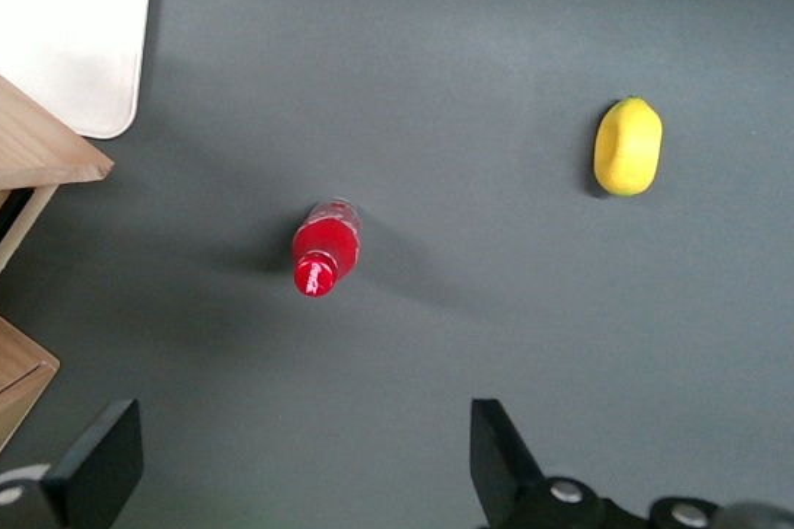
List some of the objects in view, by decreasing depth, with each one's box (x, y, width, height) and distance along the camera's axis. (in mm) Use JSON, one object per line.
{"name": "yellow lemon", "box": [594, 96, 69, 99], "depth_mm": 486}
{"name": "red bottle", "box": [293, 198, 68, 99], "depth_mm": 401}

